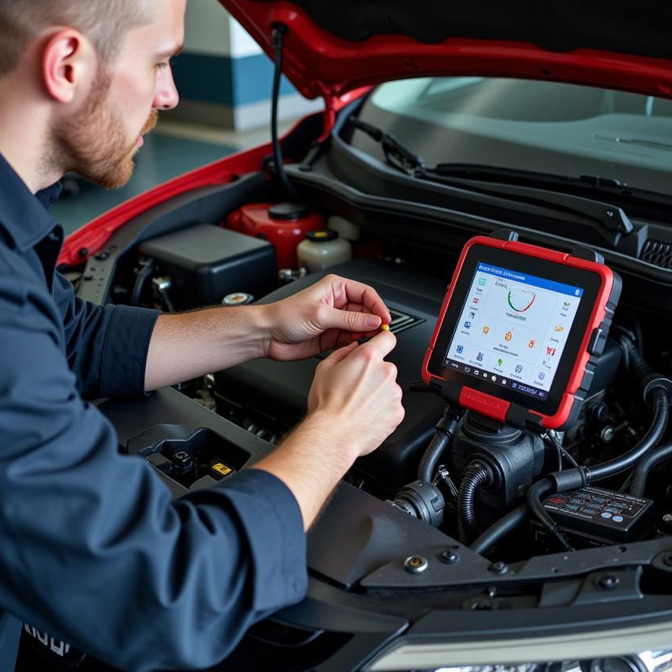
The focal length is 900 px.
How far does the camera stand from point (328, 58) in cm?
205

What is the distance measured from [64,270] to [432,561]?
4.03ft

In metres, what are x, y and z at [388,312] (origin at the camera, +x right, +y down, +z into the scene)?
(0.08, -0.04, 1.44)

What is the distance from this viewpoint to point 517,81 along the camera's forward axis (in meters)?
2.11

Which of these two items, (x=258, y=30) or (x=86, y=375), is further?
(x=258, y=30)

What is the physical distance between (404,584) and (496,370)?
1.08 feet

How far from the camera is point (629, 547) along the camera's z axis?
106 cm

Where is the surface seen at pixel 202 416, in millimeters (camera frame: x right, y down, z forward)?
(-213, 129, 1442)

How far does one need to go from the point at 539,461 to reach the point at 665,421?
0.70 ft

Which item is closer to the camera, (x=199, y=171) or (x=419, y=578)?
(x=419, y=578)

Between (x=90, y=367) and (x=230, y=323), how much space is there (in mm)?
239

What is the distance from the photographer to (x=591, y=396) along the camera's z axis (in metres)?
1.45

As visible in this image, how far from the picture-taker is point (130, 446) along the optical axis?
4.47 feet

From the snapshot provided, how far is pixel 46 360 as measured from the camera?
3.07ft

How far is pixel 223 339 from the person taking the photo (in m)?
1.50

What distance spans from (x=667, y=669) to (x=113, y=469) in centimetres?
62

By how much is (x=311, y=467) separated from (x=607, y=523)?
39 centimetres

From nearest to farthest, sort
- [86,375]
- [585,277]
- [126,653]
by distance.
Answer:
1. [126,653]
2. [585,277]
3. [86,375]

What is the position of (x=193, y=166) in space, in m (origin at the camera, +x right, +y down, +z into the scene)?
(-0.94, -1.12, 5.93)

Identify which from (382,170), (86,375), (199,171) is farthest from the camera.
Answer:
(199,171)

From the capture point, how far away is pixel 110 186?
1.29 meters

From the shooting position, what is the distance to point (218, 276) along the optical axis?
6.16 feet

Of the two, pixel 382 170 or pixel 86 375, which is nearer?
pixel 86 375
